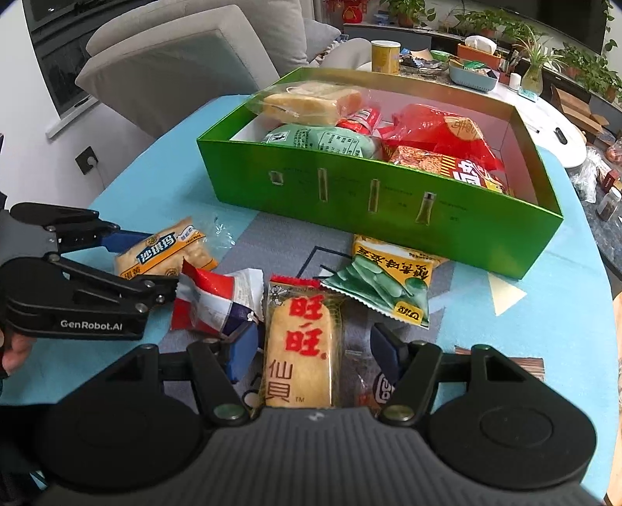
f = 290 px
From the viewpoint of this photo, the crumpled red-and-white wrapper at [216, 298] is 15 centimetres away.
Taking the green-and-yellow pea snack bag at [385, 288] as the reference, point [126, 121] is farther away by 76 centimetres.
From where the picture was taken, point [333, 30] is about 60 centimetres away.
